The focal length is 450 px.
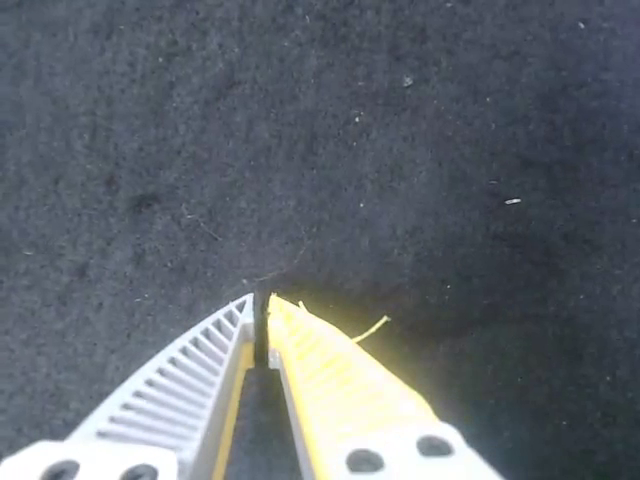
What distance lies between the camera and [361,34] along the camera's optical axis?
0.481ft

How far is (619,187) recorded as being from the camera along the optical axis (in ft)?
0.463

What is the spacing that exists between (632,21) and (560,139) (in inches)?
1.86

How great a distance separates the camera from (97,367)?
141mm

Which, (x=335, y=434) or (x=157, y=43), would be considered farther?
(x=157, y=43)

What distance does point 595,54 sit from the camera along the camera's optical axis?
14.5cm

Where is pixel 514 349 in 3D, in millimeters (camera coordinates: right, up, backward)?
(62, -35, -139)

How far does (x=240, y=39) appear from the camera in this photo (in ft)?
0.484

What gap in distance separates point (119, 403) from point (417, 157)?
10.6cm

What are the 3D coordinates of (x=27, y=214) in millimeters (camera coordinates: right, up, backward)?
(-89, 6, -145)

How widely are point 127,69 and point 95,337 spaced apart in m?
0.086

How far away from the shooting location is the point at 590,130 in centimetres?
14.3

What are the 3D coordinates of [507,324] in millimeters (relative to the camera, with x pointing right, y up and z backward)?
(60, -28, -139)

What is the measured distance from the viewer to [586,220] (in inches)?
5.54

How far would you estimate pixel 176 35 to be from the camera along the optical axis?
14.8 centimetres

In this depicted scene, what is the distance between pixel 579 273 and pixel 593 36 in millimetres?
76

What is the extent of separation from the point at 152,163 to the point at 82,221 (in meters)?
0.029

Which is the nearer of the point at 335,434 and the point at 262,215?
the point at 335,434

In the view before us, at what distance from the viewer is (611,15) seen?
146mm

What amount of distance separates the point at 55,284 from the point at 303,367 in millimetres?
92
